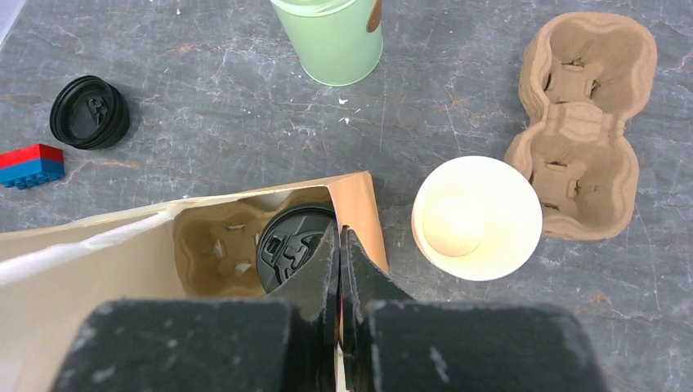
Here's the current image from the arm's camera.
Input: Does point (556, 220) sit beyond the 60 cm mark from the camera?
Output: no
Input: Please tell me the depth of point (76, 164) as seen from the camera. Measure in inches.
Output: 18.5 in
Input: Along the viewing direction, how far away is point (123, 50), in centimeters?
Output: 48.4 cm
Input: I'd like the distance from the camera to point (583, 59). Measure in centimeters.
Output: 36.1 cm
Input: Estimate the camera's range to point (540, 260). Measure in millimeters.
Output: 377 mm
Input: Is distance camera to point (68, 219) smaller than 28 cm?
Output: no
